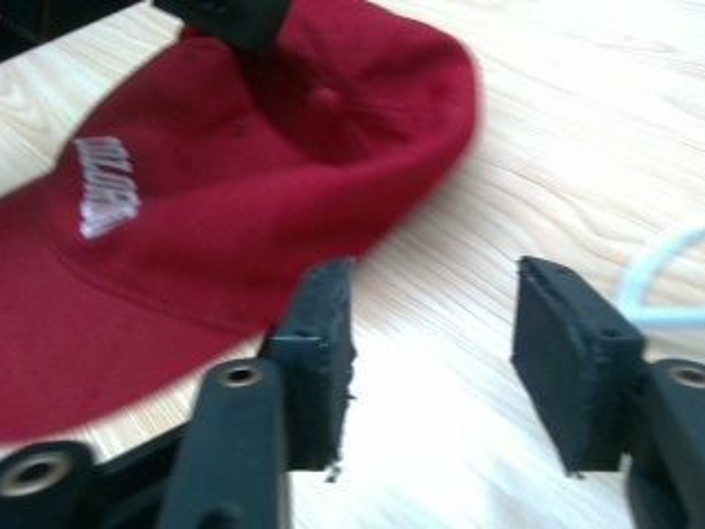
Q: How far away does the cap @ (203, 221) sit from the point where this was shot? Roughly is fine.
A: 20cm
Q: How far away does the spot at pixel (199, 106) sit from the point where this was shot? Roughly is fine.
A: 24cm
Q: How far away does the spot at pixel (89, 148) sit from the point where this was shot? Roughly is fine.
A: 24cm
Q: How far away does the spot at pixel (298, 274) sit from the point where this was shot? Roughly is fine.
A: 20cm
